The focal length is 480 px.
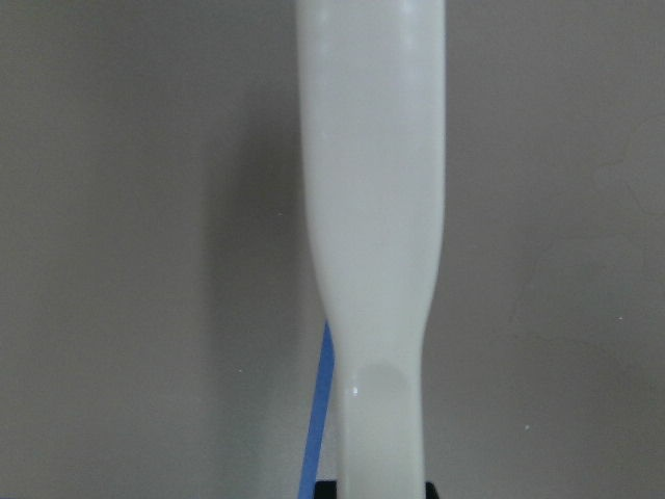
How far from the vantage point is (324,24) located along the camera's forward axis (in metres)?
0.110

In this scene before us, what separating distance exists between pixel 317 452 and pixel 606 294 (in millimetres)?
222

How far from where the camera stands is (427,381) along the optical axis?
0.319 metres

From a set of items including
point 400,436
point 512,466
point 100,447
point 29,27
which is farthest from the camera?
point 512,466

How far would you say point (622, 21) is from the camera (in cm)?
29.7

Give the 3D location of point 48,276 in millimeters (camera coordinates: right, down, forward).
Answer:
(-167, 16, 281)

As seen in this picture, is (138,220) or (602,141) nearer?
(138,220)

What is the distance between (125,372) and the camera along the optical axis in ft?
0.961

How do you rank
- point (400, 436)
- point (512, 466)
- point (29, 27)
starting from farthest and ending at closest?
point (512, 466) → point (29, 27) → point (400, 436)

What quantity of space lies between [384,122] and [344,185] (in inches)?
0.66

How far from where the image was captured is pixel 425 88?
111 millimetres

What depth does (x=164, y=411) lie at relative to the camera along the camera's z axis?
0.298 meters

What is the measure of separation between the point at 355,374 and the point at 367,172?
0.158ft

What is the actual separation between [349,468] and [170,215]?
0.677 ft

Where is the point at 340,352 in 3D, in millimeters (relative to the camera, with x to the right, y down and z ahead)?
(2, 26, 118)

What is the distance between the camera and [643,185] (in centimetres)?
31.8

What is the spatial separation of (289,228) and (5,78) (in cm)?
17.6

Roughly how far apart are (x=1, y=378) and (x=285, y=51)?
10.10 inches

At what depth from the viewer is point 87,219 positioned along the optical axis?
27.8 centimetres

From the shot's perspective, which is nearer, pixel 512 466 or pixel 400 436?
pixel 400 436

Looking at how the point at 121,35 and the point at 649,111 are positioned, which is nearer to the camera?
the point at 121,35

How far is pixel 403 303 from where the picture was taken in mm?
113

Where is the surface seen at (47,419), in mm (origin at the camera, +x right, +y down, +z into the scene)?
(-175, 105, 292)
